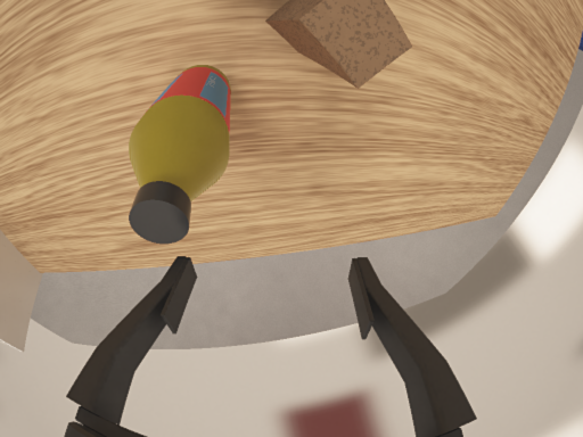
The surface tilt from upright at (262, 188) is 90°.
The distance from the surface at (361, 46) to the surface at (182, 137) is 4.2 in.
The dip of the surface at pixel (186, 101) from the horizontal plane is 89°.
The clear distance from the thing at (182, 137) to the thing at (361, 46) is 2.8 in.
